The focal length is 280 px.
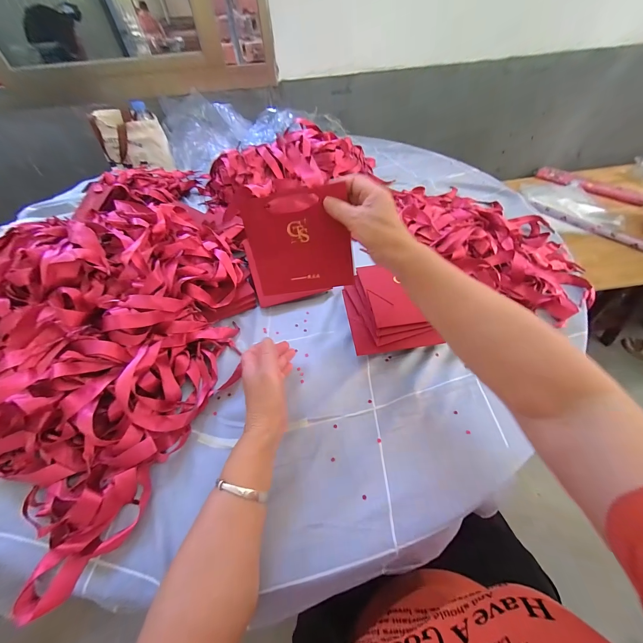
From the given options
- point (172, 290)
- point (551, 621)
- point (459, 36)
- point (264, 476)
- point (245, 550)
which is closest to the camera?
point (551, 621)

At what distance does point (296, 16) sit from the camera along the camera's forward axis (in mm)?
1044

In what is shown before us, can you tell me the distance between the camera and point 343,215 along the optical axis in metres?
0.329

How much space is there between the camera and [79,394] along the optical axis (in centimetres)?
33.0

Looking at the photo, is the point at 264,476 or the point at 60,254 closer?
the point at 264,476

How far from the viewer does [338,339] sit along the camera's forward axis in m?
0.466

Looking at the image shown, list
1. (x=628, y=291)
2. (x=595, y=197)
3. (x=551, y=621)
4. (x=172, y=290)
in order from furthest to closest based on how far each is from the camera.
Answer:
1. (x=595, y=197)
2. (x=628, y=291)
3. (x=172, y=290)
4. (x=551, y=621)

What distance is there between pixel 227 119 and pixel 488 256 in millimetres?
1082

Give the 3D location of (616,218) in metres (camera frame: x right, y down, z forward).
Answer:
(1.360, -0.475, 1.271)

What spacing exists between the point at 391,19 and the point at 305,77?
1.244 feet

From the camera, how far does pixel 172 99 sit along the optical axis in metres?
1.111

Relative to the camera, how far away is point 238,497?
0.272m

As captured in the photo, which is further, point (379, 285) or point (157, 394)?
point (379, 285)

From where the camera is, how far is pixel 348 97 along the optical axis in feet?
4.070

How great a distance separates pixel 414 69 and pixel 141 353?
1.504 m

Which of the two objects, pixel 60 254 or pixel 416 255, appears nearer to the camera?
pixel 416 255

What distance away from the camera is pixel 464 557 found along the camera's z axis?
448 mm

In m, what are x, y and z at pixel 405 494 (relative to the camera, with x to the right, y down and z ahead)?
(0.098, 0.204, 0.324)

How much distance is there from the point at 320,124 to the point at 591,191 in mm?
1520

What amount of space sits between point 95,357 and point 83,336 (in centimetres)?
3.4

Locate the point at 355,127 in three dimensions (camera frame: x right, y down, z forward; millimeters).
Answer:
(162, -929, 1324)

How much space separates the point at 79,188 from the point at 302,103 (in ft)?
3.099

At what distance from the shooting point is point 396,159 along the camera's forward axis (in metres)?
0.989
